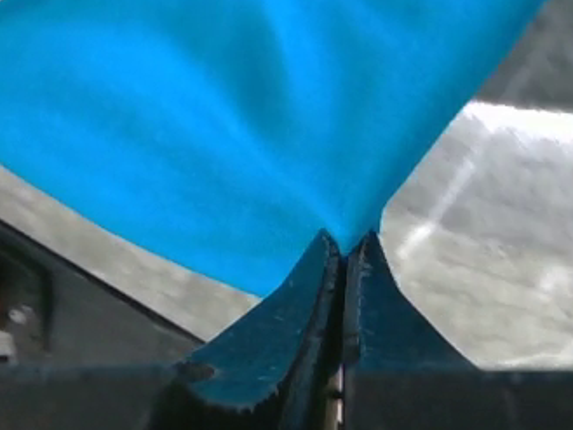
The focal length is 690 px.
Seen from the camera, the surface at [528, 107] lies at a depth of 9.2 in.
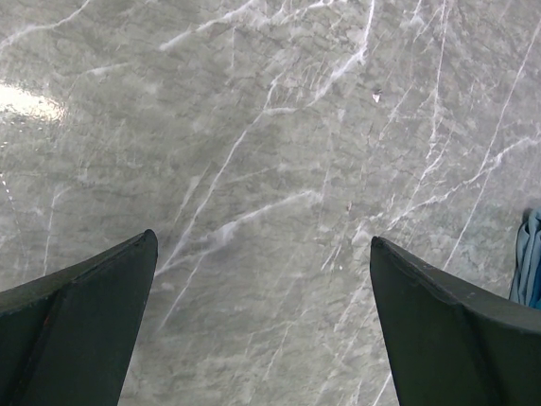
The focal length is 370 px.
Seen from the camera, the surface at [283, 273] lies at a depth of 11.9 in.
